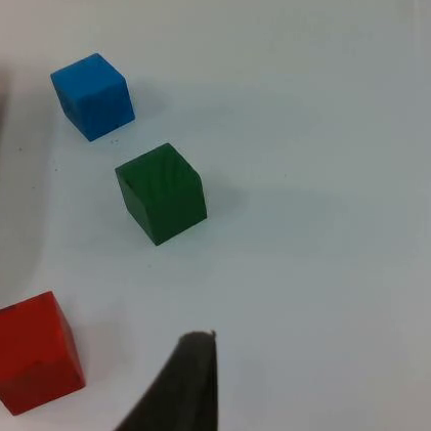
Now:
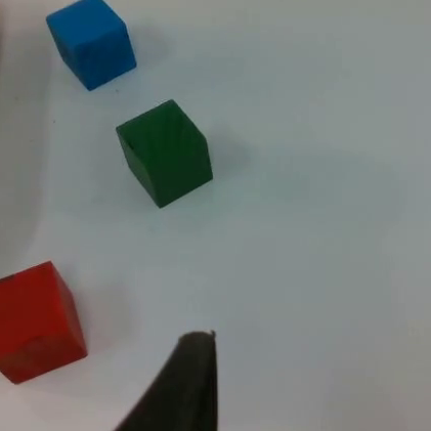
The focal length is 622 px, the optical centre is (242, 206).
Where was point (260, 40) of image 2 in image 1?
[250, 94]
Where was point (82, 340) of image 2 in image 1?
[80, 370]
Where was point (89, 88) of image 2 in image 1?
[90, 139]
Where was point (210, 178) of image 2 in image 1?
[204, 217]
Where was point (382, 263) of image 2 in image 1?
[371, 292]
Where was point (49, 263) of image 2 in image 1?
[50, 293]
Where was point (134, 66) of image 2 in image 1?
[133, 118]
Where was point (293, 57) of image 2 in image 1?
[281, 109]
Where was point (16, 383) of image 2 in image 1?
[15, 414]
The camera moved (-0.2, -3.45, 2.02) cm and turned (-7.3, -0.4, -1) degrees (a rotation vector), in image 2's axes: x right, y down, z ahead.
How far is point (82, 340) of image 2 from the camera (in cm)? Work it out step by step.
Same point in image 1: (80, 370)
Lens distortion: small
Corrected for the turn = (80, 370) rotated by (7.3, 0.4, 1) degrees = (86, 285)
Disparity in y = 285 - 340 = -55 px
Pixels from centre = 285 - 206 = 79 px
Depth = (focal length * move down - pixels from centre * move ahead) / disparity = (622 * (-3.45) - 79 * 2.02) / (-55) = (-2145.9 - 159.58) / (-55) = -2305.48 / (-55) = 41.9 cm
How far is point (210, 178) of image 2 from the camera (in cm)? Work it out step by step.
Same point in image 1: (204, 217)
Lens distortion: small
Corrected for the turn = (204, 217) rotated by (7.3, 0.4, 1) degrees = (209, 137)
Disparity in y = 137 - 178 = -41 px
Pixels from centre = 137 - 206 = -69 px
Depth = (focal length * move down - pixels from centre * move ahead) / disparity = (622 * (-3.45) - (-69) * 2.02) / (-41) = (-2145.9 - (-139.38)) / (-41) = -2006.52 / (-41) = 48.9 cm
